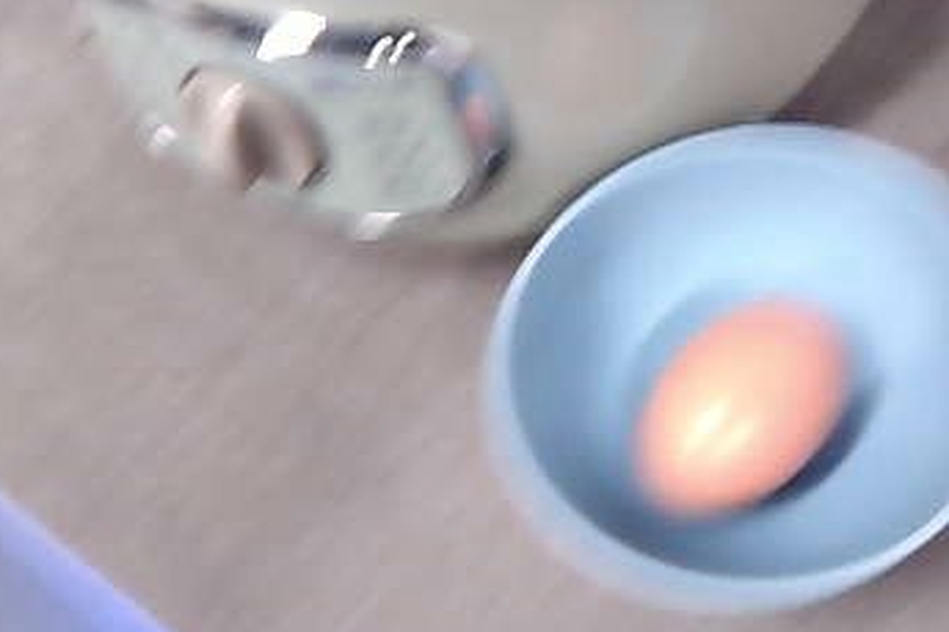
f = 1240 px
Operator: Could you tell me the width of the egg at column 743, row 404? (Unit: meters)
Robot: ~0.04 meters
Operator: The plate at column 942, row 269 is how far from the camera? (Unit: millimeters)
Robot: ~305 millimeters
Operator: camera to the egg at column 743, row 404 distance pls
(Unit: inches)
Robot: ~12 inches
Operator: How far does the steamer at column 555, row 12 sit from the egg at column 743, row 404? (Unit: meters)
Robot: ~0.11 meters
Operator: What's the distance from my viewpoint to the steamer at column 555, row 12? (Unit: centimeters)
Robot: ~28 centimeters
